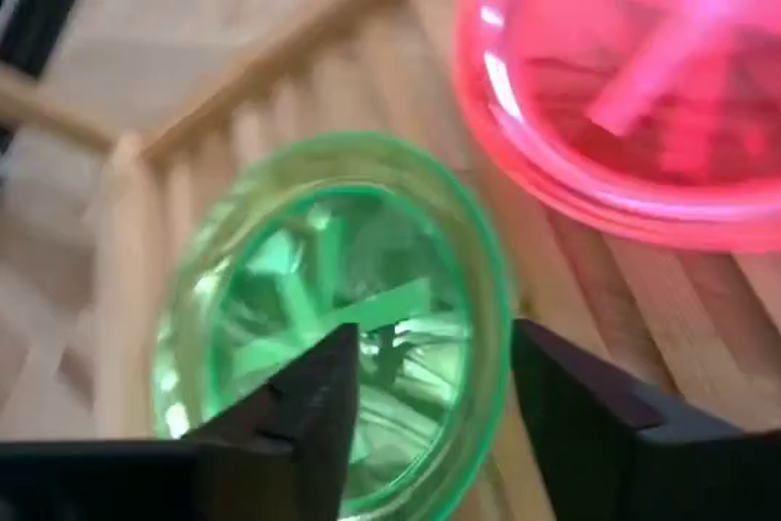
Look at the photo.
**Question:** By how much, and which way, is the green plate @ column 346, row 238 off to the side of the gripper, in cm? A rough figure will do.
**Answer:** left 3 centimeters

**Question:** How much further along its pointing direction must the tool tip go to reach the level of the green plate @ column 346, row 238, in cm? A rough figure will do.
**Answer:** 9 centimeters

